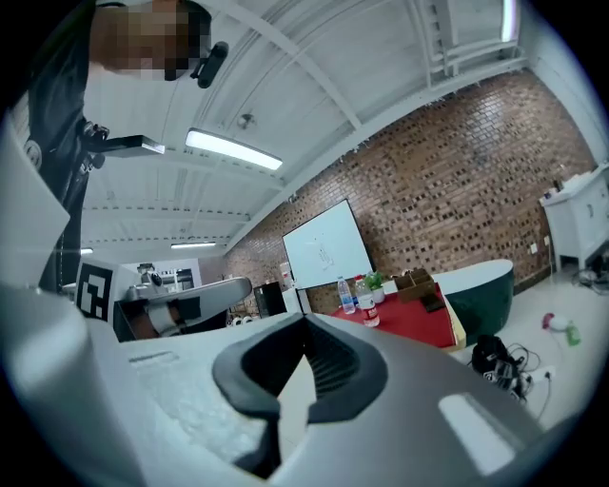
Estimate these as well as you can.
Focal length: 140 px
Q1. Estimate how far the spot at (x=424, y=330) lies from the spot at (x=173, y=252) in the physical scene.
A1. About 5.79 m.

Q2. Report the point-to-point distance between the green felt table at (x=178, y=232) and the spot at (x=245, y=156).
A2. I can't tell, because I don't see any green felt table.

Q3. From the viewpoint of this shot, is the spot at (x=287, y=206) under 1 m away? Reply YES or NO.
A3. NO.

Q4. Looking at this photo, what's the depth of the distant table at (x=419, y=325)?
A4. About 0.39 m.

